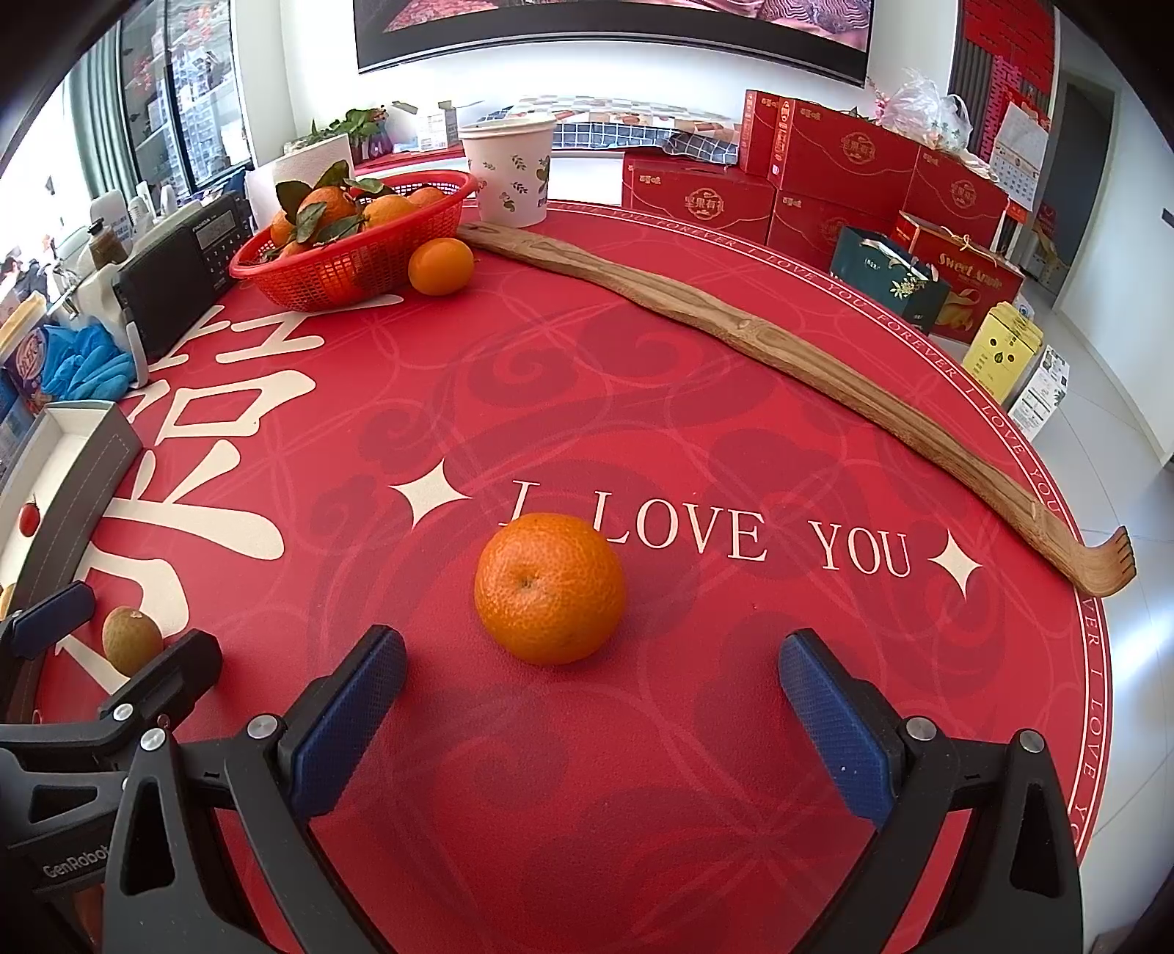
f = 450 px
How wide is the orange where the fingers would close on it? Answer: 3.4 centimetres
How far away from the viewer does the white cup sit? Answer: 24.5 centimetres
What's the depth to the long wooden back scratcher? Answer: 17.2 centimetres
